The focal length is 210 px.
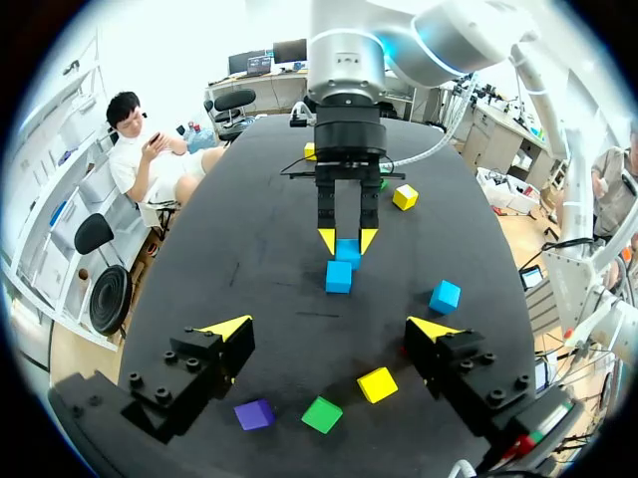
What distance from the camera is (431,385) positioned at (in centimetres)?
6.5

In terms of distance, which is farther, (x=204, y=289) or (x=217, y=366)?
(x=204, y=289)

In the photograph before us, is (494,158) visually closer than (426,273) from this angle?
No

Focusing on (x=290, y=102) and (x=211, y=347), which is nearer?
(x=211, y=347)

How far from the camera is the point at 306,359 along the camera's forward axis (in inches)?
8.52

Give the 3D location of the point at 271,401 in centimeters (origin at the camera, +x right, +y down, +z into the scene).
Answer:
(-6.5, 18.1, 18.3)

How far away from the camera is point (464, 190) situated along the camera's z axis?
1.321ft

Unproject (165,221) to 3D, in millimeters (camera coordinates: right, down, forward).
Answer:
(-950, -130, 953)

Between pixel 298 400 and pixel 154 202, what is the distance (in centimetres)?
122.5

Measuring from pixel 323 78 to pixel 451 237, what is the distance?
313 millimetres

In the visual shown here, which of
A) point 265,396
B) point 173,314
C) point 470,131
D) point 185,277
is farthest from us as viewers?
point 470,131

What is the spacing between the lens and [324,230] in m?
0.253

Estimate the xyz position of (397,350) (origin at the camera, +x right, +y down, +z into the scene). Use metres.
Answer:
(0.083, 0.129, 0.222)

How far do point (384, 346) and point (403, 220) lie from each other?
0.691 ft

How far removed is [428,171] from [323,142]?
0.348 m

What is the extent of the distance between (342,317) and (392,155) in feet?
1.327

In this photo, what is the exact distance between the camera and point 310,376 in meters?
0.204

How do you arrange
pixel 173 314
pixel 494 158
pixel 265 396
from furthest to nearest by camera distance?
1. pixel 494 158
2. pixel 173 314
3. pixel 265 396

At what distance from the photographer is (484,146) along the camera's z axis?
4.418ft

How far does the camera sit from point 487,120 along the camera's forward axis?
3.941 feet

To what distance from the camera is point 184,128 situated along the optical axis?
5.321ft

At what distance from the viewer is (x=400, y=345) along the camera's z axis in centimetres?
22.5

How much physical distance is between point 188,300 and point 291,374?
18.3 cm
